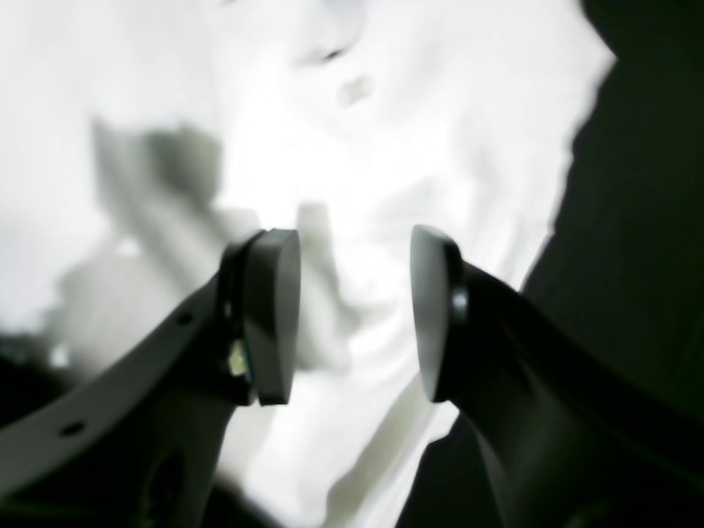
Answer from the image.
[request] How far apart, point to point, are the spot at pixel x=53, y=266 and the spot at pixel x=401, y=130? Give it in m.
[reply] Estimated: 0.167 m.
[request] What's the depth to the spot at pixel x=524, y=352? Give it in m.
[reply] Maybe 0.067 m.
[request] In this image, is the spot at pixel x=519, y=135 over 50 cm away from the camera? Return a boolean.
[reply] false
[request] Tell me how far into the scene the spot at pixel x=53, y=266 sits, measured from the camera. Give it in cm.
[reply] Estimated at 14.5 cm.
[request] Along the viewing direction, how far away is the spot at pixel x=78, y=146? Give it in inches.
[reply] Approximately 5.7 in.
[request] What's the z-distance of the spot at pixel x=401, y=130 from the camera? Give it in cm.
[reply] Depth: 21.9 cm.
